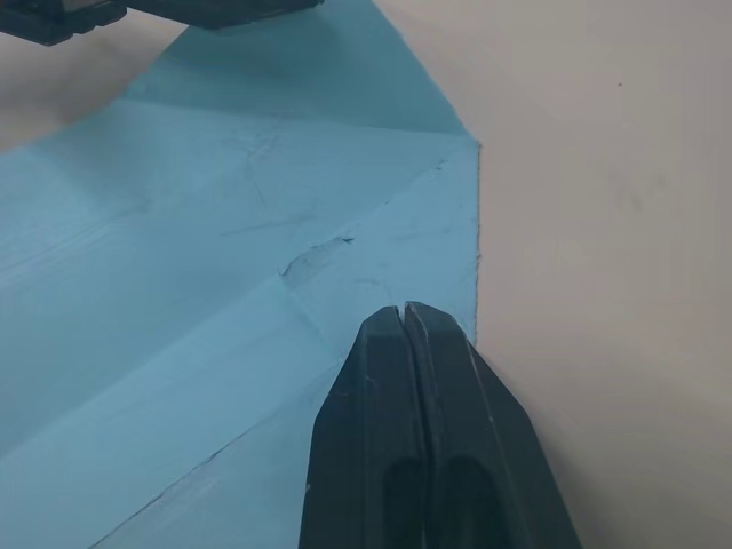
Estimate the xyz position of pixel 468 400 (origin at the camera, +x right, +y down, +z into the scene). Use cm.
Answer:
(1.5, 1.9, 6.5)

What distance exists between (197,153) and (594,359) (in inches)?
4.47

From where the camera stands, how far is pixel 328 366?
0.09 m

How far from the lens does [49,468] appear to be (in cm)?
8.7

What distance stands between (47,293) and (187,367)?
4.5 cm

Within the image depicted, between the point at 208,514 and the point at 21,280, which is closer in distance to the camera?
the point at 208,514

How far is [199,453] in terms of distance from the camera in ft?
0.28

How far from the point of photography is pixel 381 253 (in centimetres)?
10.7

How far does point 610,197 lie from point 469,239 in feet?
0.12

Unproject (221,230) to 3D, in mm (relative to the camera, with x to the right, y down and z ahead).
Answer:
(-38, -11, 115)

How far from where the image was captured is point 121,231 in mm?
117

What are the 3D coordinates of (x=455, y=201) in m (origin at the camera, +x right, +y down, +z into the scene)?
(0.022, -0.018, 0.113)

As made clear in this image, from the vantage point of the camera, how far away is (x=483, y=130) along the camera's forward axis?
0.12 metres

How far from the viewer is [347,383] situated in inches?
2.77

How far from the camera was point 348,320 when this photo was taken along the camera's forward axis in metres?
0.10

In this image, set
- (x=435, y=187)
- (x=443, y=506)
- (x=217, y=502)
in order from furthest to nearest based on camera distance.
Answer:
(x=435, y=187) → (x=217, y=502) → (x=443, y=506)

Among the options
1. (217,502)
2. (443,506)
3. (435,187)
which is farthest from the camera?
(435,187)

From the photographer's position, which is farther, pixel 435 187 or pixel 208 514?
pixel 435 187

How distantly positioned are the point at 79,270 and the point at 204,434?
0.185 feet

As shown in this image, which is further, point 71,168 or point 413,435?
point 71,168

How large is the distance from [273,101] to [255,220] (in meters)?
0.04

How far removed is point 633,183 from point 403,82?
0.07m

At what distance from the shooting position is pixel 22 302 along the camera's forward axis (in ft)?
0.35
